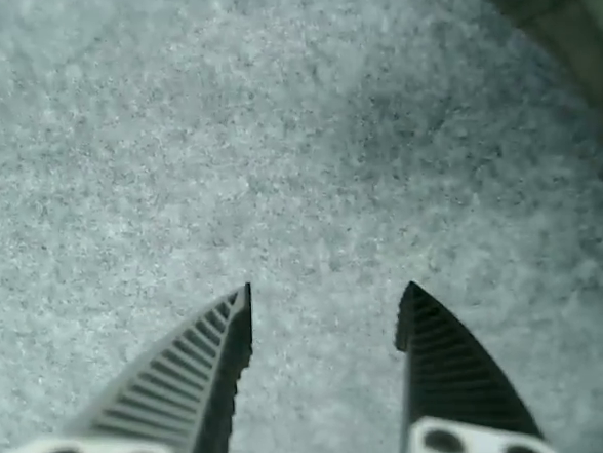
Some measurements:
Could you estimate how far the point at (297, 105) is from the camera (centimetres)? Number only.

15.7

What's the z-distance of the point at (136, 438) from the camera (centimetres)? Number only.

7.7

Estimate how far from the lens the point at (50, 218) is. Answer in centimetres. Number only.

17.4

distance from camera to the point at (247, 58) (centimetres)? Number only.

15.3

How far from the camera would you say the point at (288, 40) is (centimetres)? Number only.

15.1

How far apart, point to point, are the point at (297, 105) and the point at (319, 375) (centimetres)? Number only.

10.5

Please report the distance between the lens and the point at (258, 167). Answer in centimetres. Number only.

16.5

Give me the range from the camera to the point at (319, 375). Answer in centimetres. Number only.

18.8

